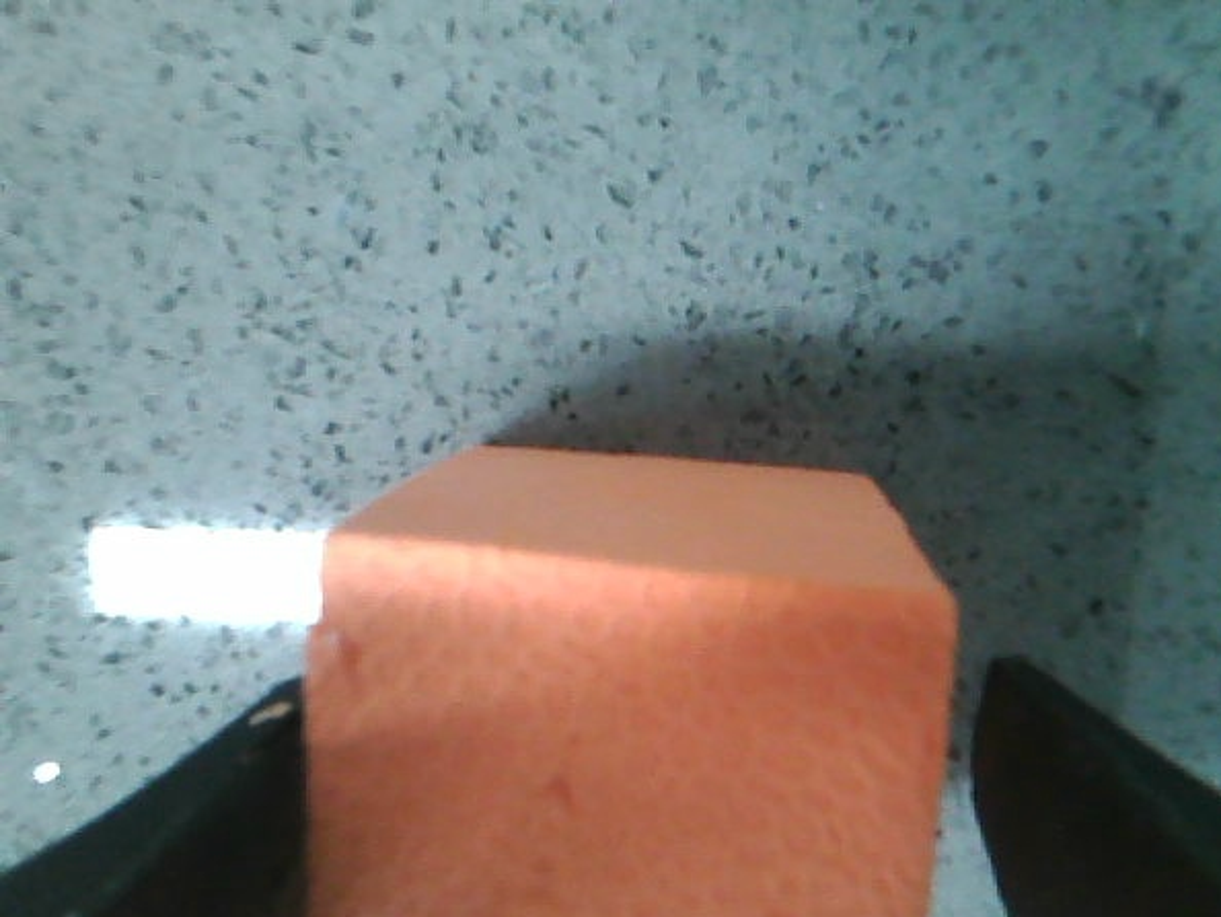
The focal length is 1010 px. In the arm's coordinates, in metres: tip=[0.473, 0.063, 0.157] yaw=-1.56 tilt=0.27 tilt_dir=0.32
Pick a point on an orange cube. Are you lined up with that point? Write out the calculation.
Orange cube: at (630, 718)
Where the gripper would land: (677, 747)
Error right in the image ~ -0.003 m
Error up in the image ~ 0.012 m
Image right, in the arm's axes = (cos(yaw), sin(yaw)) = (cos(-1.56), sin(-1.56)) = (0.011, -1.000)
Image up, in the arm's axes = (-sin(yaw), cos(yaw)) = (1.000, 0.011)
Move = error right * image right + error up * image up = -0.003 * (0.011, -1.000) + 0.012 * (1.000, 0.011) = (0.012, 0.003) m
New position = tip + move = (0.473, 0.063) + (0.012, 0.003) = (0.485, 0.066) m
Length of the move = sqrt(0.012**2 + 0.003**2) = 0.012 m
Lined up (within 0.02 m)? 0.012 < 0.02, so yes
